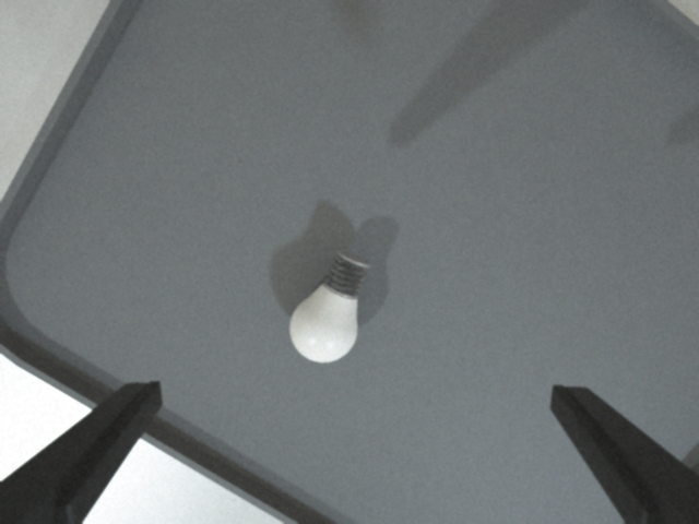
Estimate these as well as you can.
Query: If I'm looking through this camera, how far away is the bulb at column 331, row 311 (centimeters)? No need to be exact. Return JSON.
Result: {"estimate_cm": 18}
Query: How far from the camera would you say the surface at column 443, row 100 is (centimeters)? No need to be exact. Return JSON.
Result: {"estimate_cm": 19}
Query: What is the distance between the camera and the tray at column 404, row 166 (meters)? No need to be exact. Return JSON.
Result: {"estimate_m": 0.19}
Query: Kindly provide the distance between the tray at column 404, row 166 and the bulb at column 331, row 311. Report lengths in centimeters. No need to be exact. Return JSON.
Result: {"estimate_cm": 6}
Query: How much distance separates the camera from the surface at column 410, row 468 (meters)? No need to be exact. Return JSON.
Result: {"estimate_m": 0.22}
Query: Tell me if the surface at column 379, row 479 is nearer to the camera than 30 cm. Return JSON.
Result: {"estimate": true}
